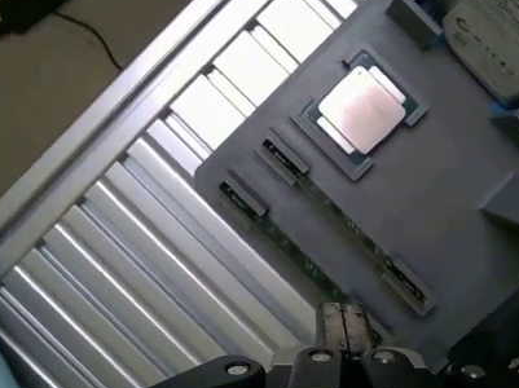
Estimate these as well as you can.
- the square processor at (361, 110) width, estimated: 4.8 cm
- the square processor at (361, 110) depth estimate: 30.5 cm
